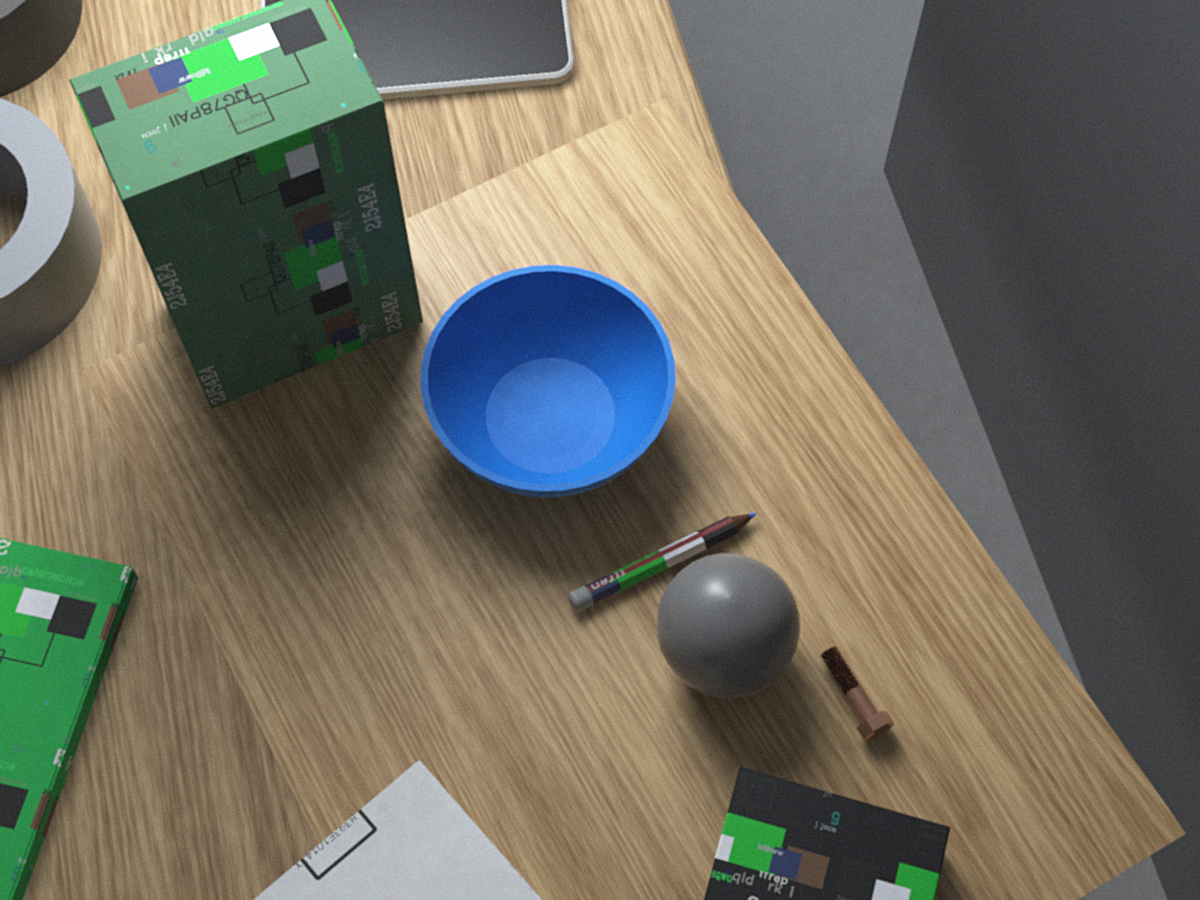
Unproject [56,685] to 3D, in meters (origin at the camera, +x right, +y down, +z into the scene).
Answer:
(-0.216, 0.094, 0.727)

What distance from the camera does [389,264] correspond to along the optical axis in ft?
2.49

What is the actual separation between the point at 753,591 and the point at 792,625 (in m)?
0.02

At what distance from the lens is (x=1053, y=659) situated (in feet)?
2.44

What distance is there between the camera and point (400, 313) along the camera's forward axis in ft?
2.61

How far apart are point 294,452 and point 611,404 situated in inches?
5.43

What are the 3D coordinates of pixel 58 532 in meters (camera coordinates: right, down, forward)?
(-0.228, 0.035, 0.769)

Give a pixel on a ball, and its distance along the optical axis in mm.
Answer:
(728, 625), 693 mm

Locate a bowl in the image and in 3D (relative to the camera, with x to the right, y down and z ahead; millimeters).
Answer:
(548, 380), at (-22, -30, 795)

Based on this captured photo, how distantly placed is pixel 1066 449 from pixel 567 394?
795 mm

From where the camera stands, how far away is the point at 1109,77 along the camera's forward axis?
1.24m

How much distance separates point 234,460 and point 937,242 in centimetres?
103.6

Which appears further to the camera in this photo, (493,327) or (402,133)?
(402,133)

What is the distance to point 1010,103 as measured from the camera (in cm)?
142.9

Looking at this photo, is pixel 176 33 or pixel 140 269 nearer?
pixel 140 269

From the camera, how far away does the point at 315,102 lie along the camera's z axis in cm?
66.4

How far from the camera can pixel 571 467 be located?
2.548 feet

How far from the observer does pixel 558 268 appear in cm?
77.6

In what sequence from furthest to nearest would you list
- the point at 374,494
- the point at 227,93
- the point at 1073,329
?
the point at 1073,329
the point at 374,494
the point at 227,93
